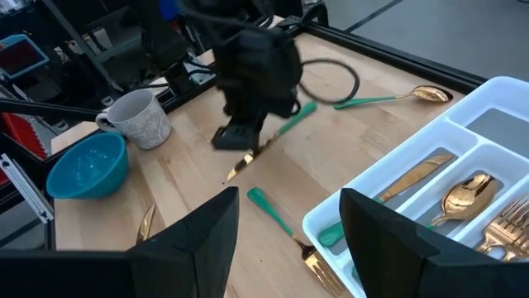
Q1. Is the tray at pixel x=465, y=132 most distant from the left or right edge of the photo?
A1. Left

Q2. Which would survive longer if the image were gradually cropped from the left: the teal handle at pixel x=353, y=103 or the green handle at pixel x=256, y=194?
A2. The teal handle

Q3. Suppose wrapping paper unrolled sideways across the frame reached the teal handle at pixel x=353, y=103 first and the green handle at pixel x=256, y=194 second. Which edge, left or right, did it start at?
A3. Right

Q4. Where would you grab the tray at pixel x=465, y=132, its left or right side, to pull it out toward the nearest side edge of the image?
A4. Right

